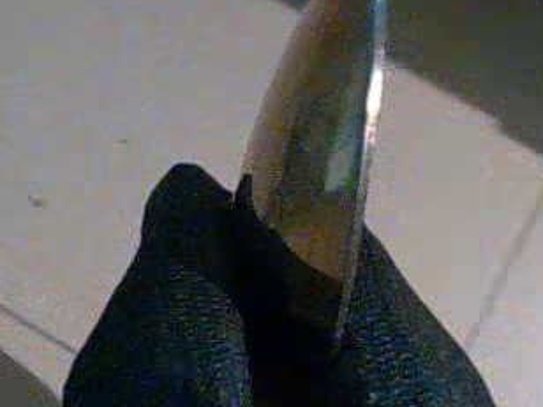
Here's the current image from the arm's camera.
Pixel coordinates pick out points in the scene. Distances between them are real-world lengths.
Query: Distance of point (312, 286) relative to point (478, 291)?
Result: 24.3 in
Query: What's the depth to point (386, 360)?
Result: 2.5 in
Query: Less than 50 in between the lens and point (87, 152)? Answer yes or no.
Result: Yes
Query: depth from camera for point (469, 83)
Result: 26.4 in
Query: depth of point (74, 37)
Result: 25.0 in
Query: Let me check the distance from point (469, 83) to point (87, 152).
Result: 14.1 in
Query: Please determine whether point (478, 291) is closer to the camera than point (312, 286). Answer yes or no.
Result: No
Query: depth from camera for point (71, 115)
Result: 24.6 in
